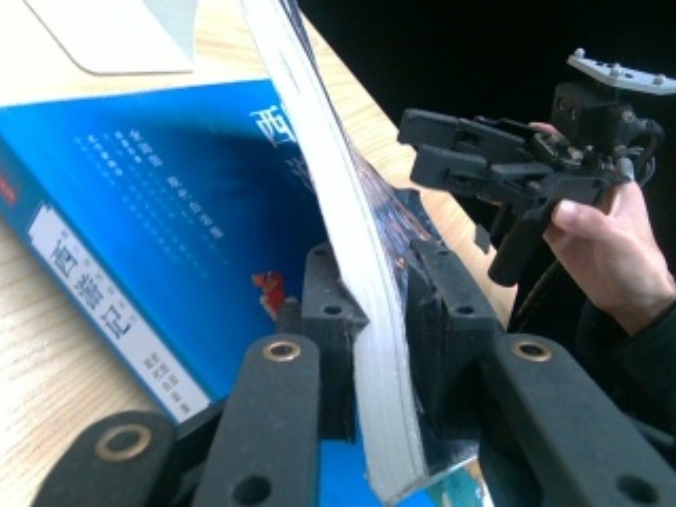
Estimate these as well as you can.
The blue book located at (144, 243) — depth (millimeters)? ~154 mm
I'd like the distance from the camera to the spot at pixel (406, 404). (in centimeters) ~7.5 cm
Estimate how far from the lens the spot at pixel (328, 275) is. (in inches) ~3.7 in
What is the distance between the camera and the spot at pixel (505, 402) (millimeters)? ~63 mm
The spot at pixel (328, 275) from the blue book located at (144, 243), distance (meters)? ~0.088 m
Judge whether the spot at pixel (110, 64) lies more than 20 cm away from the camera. yes
